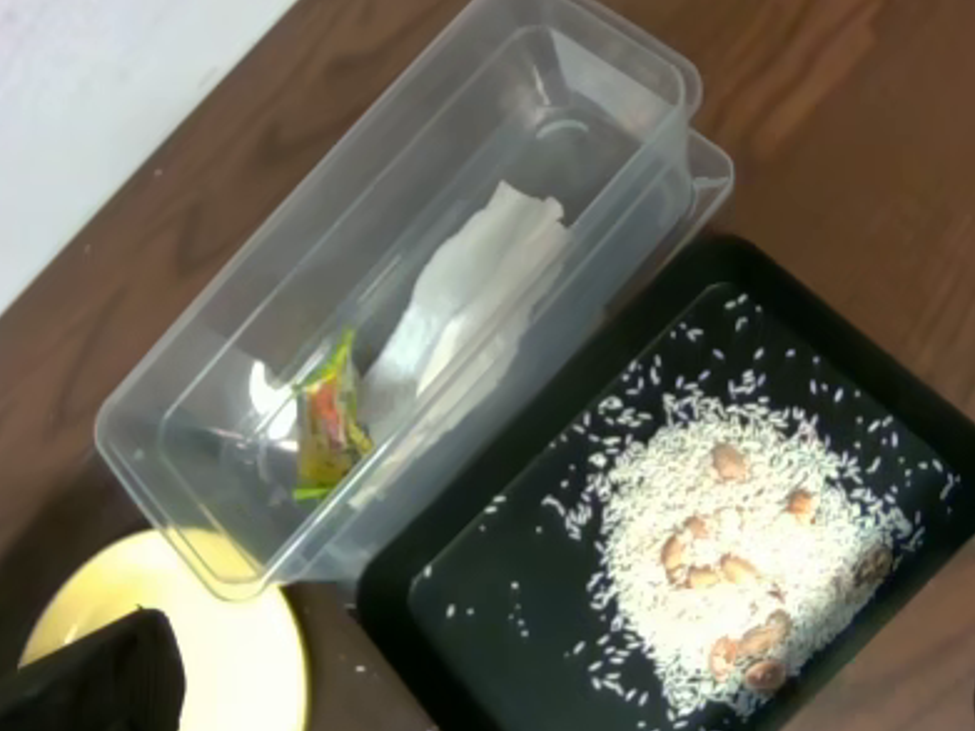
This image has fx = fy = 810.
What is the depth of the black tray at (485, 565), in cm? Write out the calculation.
Actual size: about 19.6 cm
Edge pixels: (529, 410), (811, 692)
Size in pixels = sqrt((811 - 529)^2 + (692 - 410)^2) = 399 px
Distance from the camera = focal length * actual size / size in pixels = 810 * 19.6 / 399 = 39.8 cm
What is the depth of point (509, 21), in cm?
42.3
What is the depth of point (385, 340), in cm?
46.1
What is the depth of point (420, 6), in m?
0.546
